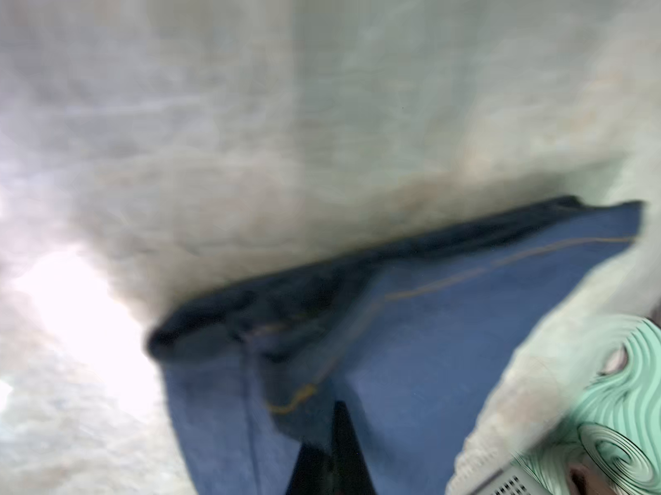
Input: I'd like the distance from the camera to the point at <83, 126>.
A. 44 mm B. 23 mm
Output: A. 44 mm
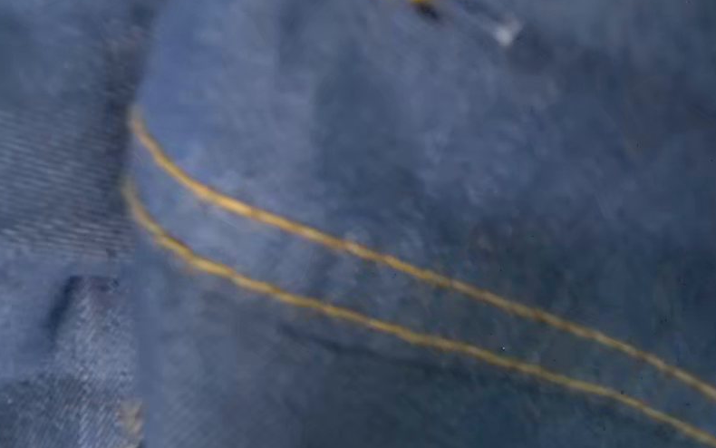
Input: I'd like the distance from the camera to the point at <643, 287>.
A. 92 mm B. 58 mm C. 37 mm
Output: A. 92 mm
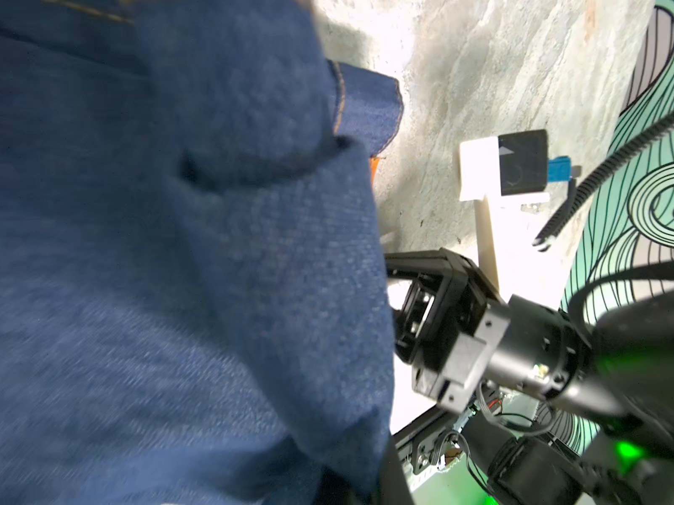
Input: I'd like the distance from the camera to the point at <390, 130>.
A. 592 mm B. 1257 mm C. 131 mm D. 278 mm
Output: C. 131 mm
